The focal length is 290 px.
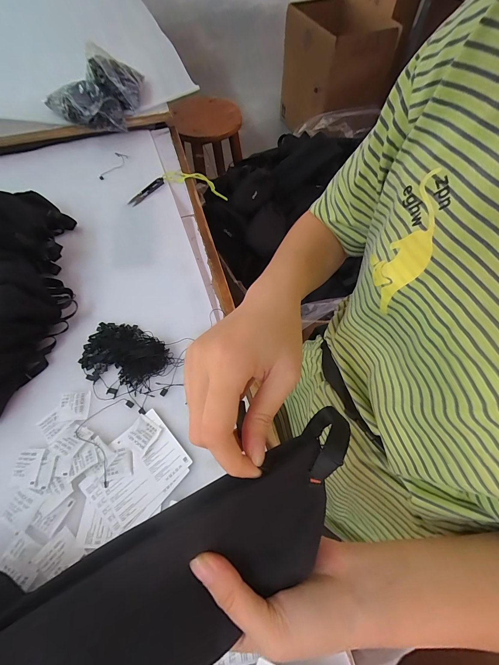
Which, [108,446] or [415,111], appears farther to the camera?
[108,446]

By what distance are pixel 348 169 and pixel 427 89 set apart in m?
0.094

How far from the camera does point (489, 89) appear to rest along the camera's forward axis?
0.164 meters

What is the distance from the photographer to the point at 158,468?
350 mm

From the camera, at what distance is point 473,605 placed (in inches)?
7.69

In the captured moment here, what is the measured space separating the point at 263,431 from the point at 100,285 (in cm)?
42.1

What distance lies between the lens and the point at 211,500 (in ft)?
0.566

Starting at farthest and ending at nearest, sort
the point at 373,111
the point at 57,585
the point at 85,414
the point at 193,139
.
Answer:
the point at 193,139 > the point at 373,111 > the point at 85,414 > the point at 57,585

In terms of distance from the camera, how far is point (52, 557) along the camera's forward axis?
12.08 inches

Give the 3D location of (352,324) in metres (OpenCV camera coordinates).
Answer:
(0.104, -0.008, 0.289)

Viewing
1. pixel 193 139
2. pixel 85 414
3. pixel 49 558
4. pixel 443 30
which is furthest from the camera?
pixel 193 139

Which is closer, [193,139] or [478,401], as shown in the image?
[478,401]

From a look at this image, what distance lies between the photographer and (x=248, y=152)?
2047 mm

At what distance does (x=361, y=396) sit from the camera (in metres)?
0.291

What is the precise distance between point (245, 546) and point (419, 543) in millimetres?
149

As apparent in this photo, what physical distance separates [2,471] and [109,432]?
5.07 inches

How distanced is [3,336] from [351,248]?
0.457 metres

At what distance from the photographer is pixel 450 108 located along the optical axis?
0.183 m

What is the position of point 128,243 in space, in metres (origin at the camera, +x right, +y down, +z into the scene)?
(-0.215, -0.158, 0.509)

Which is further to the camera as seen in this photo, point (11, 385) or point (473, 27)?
point (11, 385)

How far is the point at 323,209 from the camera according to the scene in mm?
320

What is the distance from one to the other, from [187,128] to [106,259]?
746 millimetres

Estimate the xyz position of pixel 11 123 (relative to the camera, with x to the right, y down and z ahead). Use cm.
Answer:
(-50.7, -44.6, 61.0)
